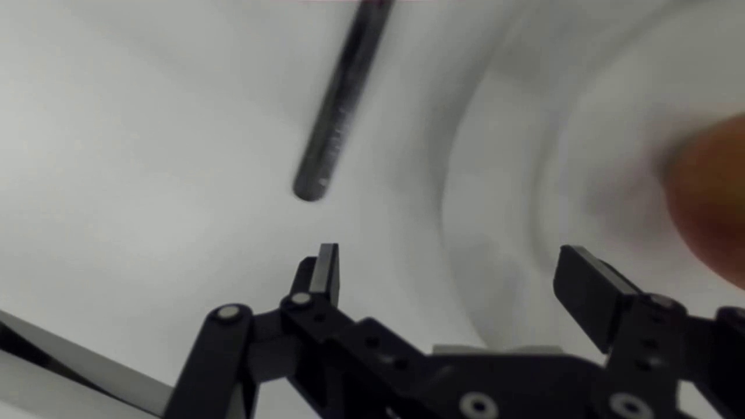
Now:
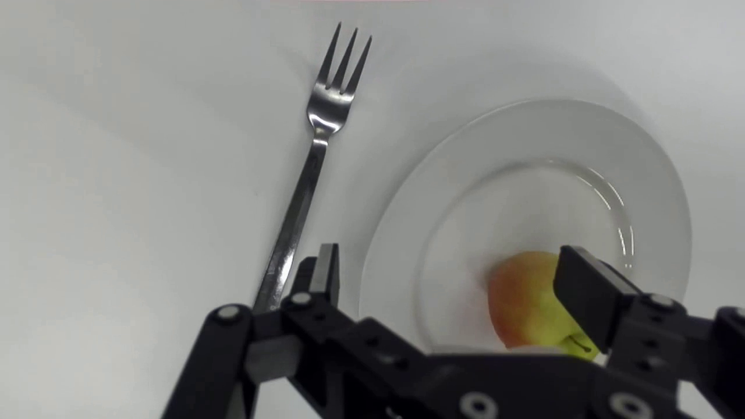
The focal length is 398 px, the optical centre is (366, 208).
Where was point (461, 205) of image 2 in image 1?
[645, 42]
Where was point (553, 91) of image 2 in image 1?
out of view
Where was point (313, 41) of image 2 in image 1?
out of view
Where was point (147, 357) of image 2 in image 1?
[172, 230]
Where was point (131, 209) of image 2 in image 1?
[133, 21]
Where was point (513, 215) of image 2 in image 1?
[742, 65]
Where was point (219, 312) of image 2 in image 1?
on the gripper
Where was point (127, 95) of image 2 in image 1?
out of view
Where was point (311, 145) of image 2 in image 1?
out of view
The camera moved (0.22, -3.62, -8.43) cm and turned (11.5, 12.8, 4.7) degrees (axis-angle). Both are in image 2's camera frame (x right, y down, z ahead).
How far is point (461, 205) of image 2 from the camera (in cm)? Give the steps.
In image 1: (645, 42)
Lens distortion: small
Without the rotation = (645, 42) rotated by (-11.5, -12.8, -4.7) degrees = (508, 127)
Disparity in y = 127 - 205 = -78 px
Pixels from centre = 127 - 208 = -81 px
Depth = (focal length * move down - pixels from centre * move ahead) / disparity = (398 * (-3.62) - (-81) * (-8.43)) / (-78) = (-1440.76 - 682.83) / (-78) = -2123.59 / (-78) = 27.2 cm
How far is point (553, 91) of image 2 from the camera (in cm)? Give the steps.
In image 1: out of view, so can't triangulate
Depth by eye: about 27.6 cm
